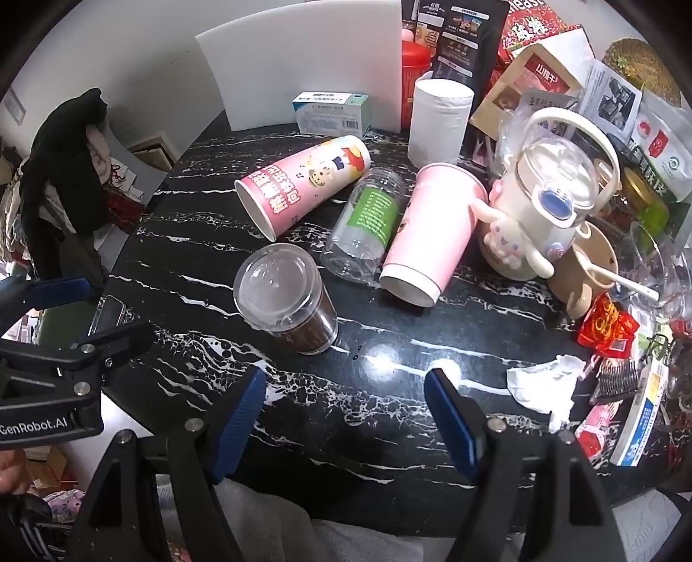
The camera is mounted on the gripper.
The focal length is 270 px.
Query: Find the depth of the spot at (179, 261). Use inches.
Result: 13.2 inches
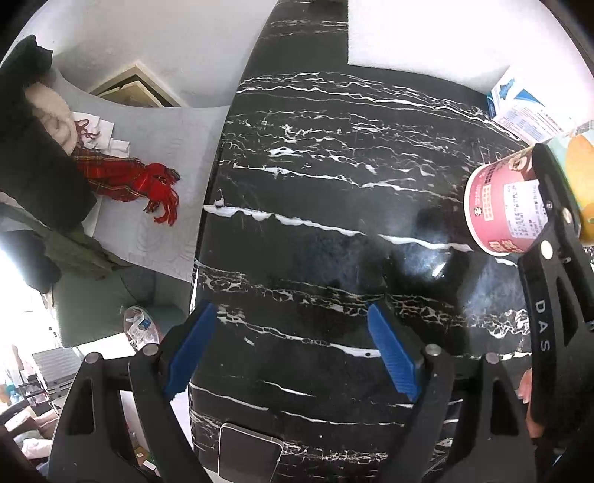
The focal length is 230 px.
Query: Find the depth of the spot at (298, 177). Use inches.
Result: 7.5 inches
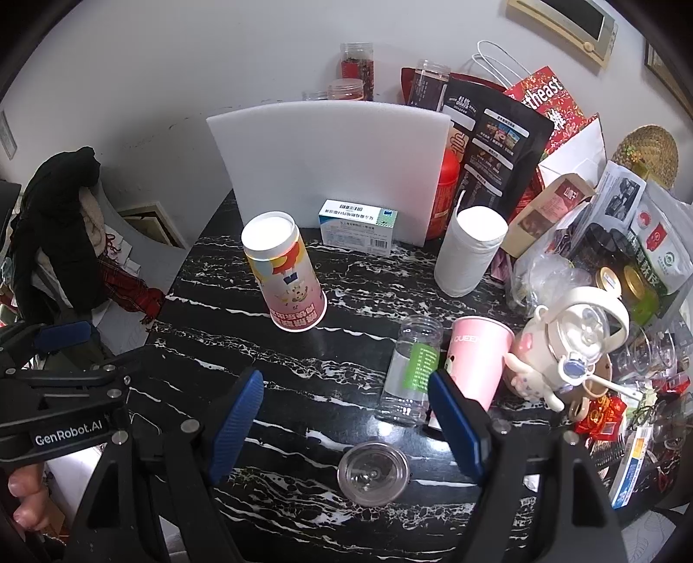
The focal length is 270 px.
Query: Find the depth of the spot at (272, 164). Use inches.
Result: 14.7 inches
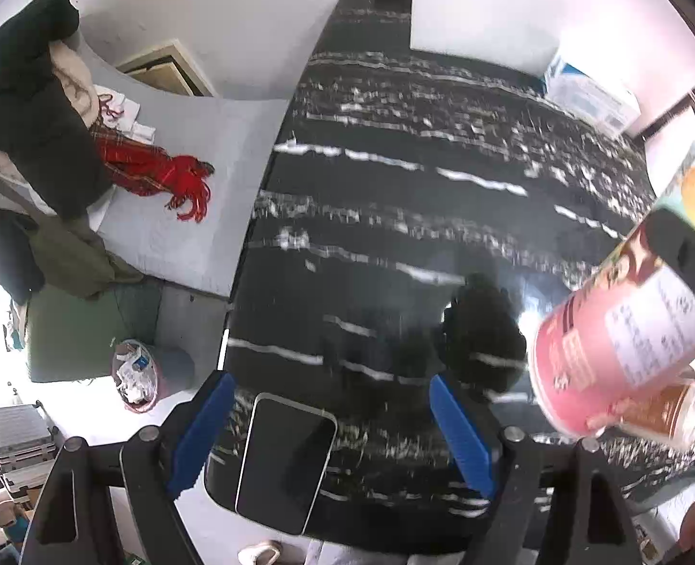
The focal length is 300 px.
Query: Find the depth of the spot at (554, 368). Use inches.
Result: 4.9 inches
